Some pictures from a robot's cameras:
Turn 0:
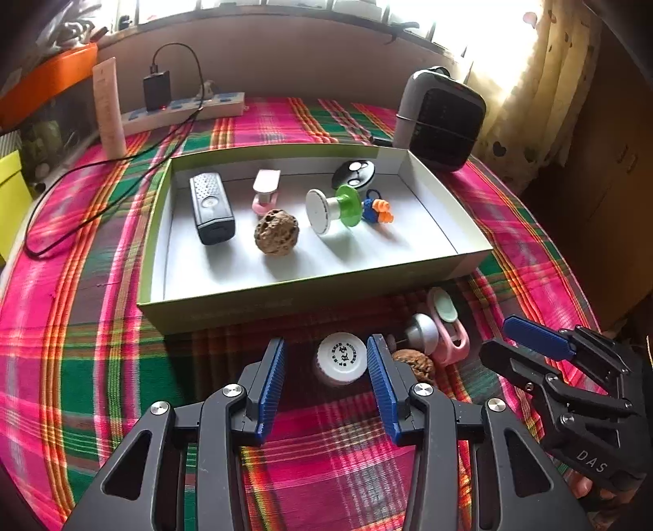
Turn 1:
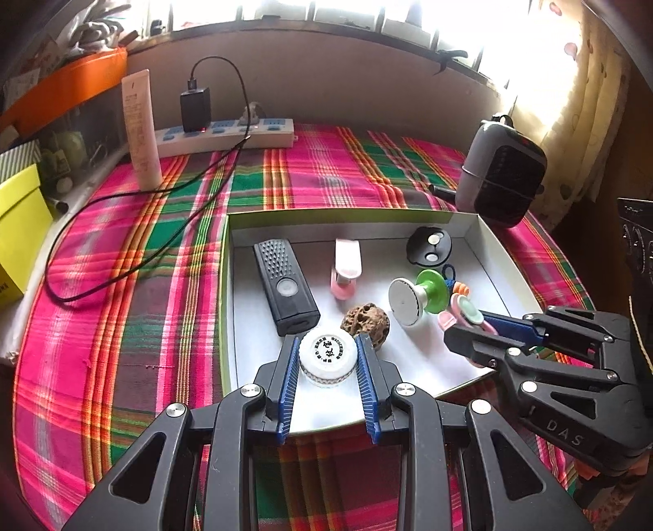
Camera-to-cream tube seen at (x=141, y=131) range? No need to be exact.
about 7 inches
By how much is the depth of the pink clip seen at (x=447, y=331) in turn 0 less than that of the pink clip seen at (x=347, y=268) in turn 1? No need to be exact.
1 inch
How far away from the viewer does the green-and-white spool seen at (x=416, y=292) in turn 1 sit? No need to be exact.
about 6 inches
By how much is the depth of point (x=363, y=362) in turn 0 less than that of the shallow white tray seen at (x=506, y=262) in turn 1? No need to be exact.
3 inches
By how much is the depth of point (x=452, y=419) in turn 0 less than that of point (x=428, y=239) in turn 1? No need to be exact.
6 inches
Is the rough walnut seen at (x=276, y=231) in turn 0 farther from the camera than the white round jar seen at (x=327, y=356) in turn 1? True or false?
true
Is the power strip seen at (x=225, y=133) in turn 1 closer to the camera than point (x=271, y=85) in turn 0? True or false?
true
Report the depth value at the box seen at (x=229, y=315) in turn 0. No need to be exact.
about 5 inches
